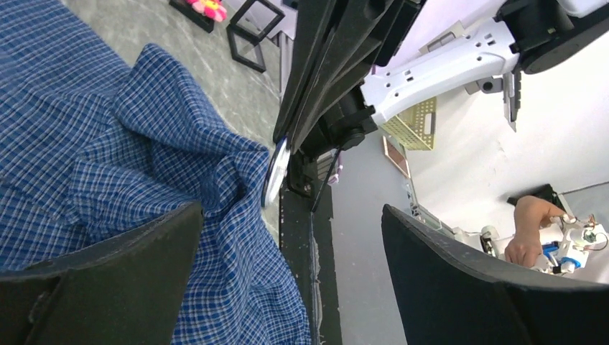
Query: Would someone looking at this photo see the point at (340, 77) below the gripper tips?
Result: no
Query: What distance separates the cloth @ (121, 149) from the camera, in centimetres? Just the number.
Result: 27.9
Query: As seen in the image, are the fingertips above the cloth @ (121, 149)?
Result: no
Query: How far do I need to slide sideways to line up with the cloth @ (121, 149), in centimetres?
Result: left 16.0
